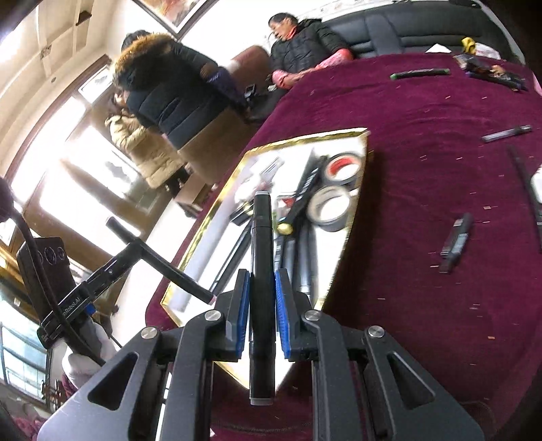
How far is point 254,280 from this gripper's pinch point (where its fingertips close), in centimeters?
1.8

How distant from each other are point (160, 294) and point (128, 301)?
2.541 metres

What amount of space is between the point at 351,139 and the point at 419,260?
18.0cm

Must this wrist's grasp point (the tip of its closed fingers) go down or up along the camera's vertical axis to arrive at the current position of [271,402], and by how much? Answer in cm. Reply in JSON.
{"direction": "down", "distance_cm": 6.1}

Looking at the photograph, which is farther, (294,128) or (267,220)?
(294,128)

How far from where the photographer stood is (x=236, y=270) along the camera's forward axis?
274 millimetres

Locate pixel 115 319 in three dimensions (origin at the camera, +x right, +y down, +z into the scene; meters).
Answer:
(-2.080, 1.381, 2.215)

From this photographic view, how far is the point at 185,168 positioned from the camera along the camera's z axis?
1.902m

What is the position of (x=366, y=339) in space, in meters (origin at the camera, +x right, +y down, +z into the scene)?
(0.039, 0.043, 0.062)

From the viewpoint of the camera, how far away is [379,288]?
0.524 ft

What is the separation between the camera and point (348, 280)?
18.3 cm

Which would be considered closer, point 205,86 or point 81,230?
point 205,86

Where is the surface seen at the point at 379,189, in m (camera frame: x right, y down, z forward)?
(0.137, -0.038, 0.211)

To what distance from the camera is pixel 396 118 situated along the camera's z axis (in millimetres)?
244

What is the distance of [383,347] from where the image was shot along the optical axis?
55 millimetres

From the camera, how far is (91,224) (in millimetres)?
2199

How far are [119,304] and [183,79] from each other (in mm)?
2952

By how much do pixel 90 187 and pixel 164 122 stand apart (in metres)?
2.282

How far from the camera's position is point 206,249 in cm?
32.4

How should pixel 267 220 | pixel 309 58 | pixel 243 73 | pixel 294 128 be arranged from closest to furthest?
pixel 267 220
pixel 294 128
pixel 309 58
pixel 243 73

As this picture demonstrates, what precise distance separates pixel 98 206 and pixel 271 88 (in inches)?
103.29

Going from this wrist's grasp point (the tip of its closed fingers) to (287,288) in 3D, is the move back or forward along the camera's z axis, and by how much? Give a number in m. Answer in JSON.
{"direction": "back", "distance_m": 0.033}

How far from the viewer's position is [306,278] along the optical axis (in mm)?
198

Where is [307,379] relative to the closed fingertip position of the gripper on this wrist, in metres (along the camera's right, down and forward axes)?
(0.041, 0.106, 0.019)

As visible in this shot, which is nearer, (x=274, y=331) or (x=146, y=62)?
(x=274, y=331)

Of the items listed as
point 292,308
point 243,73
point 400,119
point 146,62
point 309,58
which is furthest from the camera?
point 243,73

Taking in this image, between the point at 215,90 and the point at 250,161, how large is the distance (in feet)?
2.203
